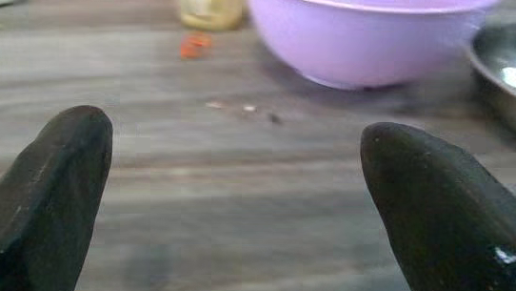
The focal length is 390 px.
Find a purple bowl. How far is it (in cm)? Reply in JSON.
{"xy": [364, 10], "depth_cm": 17.7}
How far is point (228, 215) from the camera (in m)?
0.159
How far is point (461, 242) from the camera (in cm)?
6.5
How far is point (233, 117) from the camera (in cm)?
21.8
